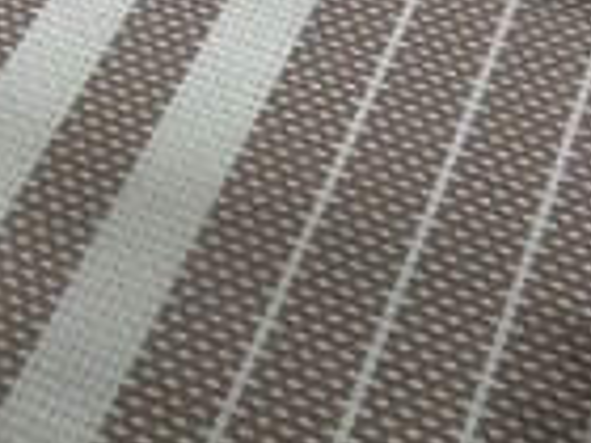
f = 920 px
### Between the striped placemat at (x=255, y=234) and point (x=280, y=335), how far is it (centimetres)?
approximately 1.4 cm

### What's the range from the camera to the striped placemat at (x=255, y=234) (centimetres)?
approximately 11.4 cm

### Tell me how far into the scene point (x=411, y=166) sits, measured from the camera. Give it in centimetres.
approximately 12.2 cm

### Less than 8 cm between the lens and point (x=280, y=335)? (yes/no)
no

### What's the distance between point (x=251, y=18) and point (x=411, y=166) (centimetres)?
approximately 3.1 cm

